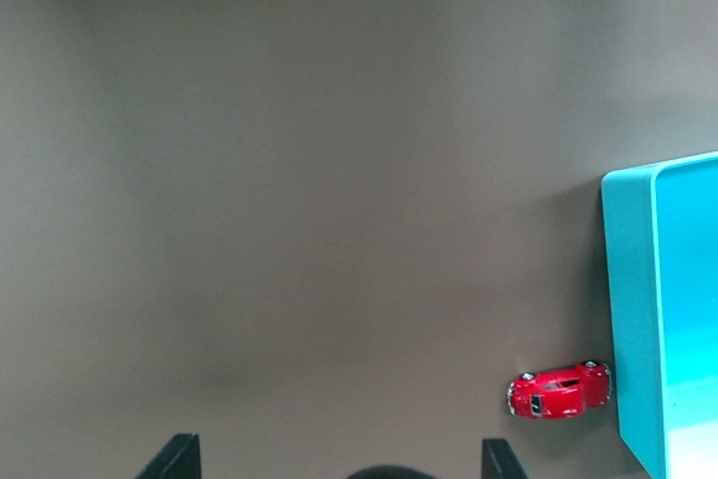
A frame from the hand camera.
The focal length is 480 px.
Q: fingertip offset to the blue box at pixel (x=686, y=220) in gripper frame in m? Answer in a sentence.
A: Shift 0.272 meters to the right, 0.076 meters up and 0.241 meters forward.
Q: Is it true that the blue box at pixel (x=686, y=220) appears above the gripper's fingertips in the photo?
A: Yes.
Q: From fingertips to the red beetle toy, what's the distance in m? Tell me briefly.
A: roughly 0.280 meters
